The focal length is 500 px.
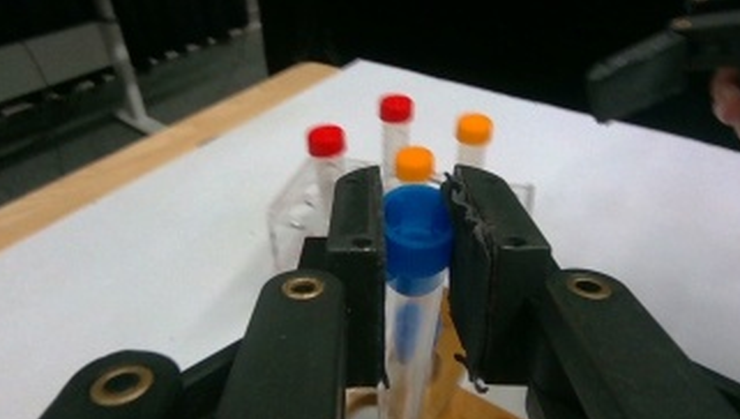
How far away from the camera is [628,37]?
0.868 m

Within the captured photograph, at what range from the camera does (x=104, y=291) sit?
1.166 feet

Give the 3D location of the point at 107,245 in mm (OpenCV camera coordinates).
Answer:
(-208, 28, 394)

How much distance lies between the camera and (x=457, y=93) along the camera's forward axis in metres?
0.600

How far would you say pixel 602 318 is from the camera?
6.2 centimetres

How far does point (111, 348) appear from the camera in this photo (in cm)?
31.5

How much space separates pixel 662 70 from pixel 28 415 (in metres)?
0.366

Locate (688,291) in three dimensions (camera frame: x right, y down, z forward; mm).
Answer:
(218, 56, 344)

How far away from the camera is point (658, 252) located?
0.374m

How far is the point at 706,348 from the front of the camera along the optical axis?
1.007ft

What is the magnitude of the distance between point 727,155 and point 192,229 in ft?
1.635

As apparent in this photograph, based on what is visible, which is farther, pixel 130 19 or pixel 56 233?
pixel 130 19

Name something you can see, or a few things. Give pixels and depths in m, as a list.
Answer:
- blue cap (416, 235): 0.092 m

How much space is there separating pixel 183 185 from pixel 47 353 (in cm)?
18.8

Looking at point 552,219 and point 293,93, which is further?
point 293,93

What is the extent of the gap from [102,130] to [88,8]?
51.7 cm

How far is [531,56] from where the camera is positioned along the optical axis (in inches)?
39.53

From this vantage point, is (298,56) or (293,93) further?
(298,56)
